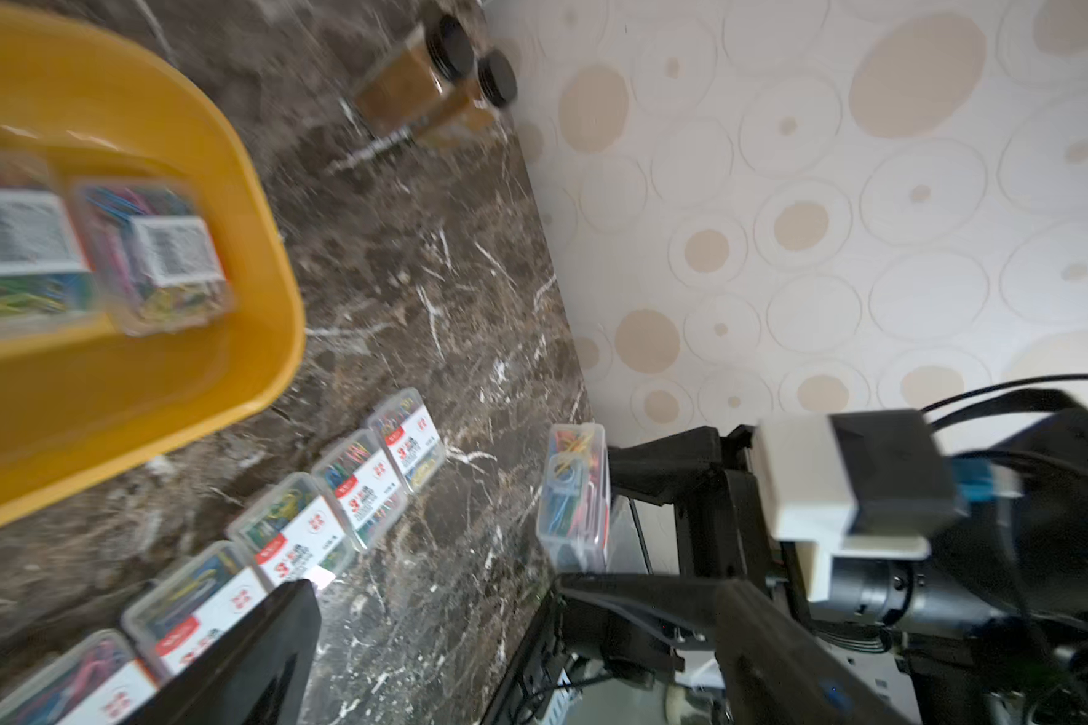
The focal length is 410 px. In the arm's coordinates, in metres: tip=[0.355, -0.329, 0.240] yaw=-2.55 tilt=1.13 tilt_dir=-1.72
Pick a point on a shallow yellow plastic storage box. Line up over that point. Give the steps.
Shallow yellow plastic storage box: at (53, 409)
Where the gripper would land: (165, 537)
Error right in the picture ≈ -0.054 m
Error up in the picture ≈ 0.058 m
Picture right, in the arm's axes = (cos(yaw), sin(yaw)) = (cos(-2.55), sin(-2.55)) = (-0.830, -0.558)
Picture up, in the arm's axes = (-sin(yaw), cos(yaw)) = (0.558, -0.830)
Move = error right * picture right + error up * picture up = -0.054 * (-0.830, -0.558) + 0.058 * (0.558, -0.830) = (0.077, -0.018) m
Goal = tip + move = (0.355, -0.329) + (0.077, -0.018) = (0.432, -0.347) m
Length of the move = sqrt(0.077^2 + (-0.018)^2) = 0.079 m
Lined up before moving (within 0.02 m)? 0.079 >= 0.02, so no
